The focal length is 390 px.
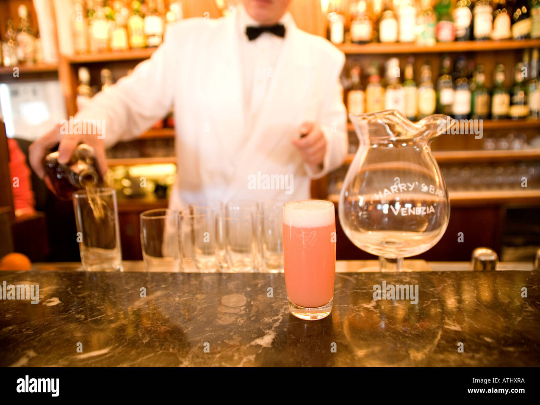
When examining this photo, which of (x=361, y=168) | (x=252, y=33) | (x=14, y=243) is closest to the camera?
(x=361, y=168)

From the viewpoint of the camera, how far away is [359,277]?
0.83m

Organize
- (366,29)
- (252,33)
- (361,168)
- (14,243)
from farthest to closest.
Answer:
(366,29) → (252,33) → (14,243) → (361,168)

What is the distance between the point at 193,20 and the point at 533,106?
225 centimetres

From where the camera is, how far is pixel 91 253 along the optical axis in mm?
1009

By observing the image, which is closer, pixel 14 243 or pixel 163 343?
pixel 163 343

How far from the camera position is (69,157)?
1.04m

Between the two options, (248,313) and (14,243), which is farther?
(14,243)

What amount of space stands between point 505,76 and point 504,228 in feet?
3.49

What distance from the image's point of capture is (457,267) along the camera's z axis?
4.32ft

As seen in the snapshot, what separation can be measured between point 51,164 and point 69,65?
1.98 m

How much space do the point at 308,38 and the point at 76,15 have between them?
177cm

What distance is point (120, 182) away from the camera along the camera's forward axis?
3.05 meters

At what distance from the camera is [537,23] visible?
251 centimetres

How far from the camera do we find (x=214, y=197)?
1.82 m

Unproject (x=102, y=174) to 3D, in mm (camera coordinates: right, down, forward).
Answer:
(-506, -85, 1183)

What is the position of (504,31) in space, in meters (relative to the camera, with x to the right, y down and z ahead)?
(1.51, -1.10, 2.53)

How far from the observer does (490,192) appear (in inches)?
108

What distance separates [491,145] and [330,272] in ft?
8.70

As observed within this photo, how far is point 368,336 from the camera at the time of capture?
1.93ft

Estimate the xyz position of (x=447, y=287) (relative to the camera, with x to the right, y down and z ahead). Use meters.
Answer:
(0.34, 0.16, 0.76)

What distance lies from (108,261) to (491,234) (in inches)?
102

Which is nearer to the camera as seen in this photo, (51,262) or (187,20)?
(187,20)
